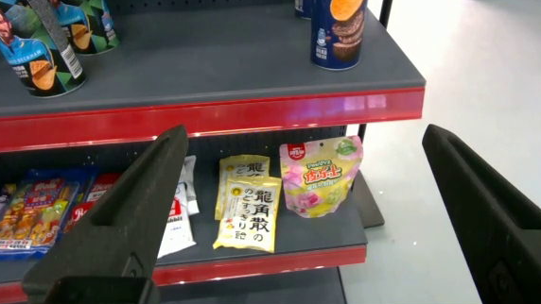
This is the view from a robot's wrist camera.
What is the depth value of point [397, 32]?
I'd say 2372 millimeters.
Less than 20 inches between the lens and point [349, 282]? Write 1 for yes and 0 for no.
0
